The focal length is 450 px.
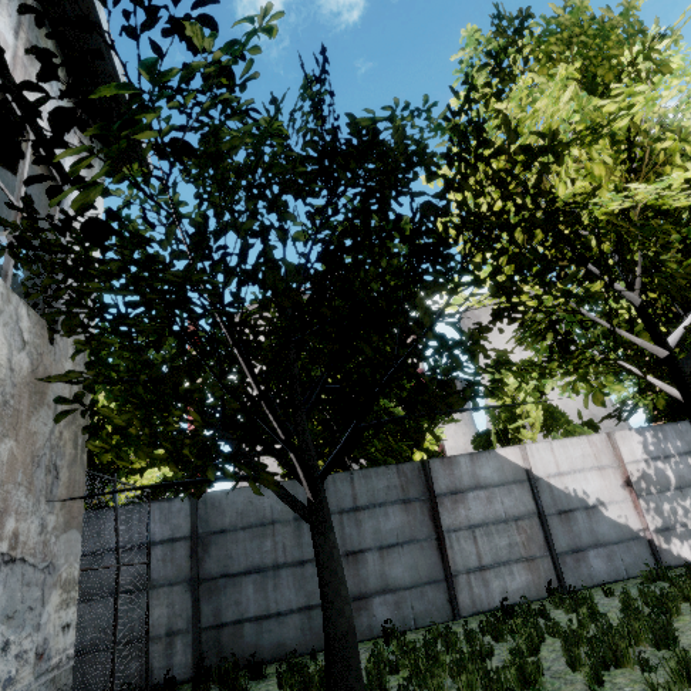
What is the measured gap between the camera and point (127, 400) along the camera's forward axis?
4378 mm

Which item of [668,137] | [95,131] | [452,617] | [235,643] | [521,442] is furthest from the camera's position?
[521,442]

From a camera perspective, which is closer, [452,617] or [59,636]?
[59,636]

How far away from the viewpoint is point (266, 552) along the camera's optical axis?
10684 millimetres

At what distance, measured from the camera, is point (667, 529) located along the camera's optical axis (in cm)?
1210

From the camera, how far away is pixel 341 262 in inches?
249

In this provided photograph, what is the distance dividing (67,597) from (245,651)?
5374 mm

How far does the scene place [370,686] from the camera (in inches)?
257

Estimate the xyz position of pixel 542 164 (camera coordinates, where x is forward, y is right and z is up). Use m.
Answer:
(3.83, 1.71, 1.56)

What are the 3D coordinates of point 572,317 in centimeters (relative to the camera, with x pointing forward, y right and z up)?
(686, 352, 43)

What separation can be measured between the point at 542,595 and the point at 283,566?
640cm

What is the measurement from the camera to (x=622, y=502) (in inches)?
483

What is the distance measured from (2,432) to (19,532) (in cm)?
110

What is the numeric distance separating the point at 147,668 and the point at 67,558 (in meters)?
5.25

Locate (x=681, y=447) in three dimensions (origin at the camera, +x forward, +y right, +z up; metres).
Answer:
(13.12, 10.06, -3.02)

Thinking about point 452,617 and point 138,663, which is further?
point 452,617

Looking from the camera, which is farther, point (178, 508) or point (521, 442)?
point (521, 442)

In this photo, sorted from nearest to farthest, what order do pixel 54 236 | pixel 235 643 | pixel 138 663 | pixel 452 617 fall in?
pixel 54 236
pixel 138 663
pixel 235 643
pixel 452 617

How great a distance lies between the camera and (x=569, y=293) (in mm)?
4206

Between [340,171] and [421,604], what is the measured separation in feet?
33.0

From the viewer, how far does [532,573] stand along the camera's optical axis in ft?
36.9

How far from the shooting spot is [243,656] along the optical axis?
9.91 m

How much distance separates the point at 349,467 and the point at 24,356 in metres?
11.8
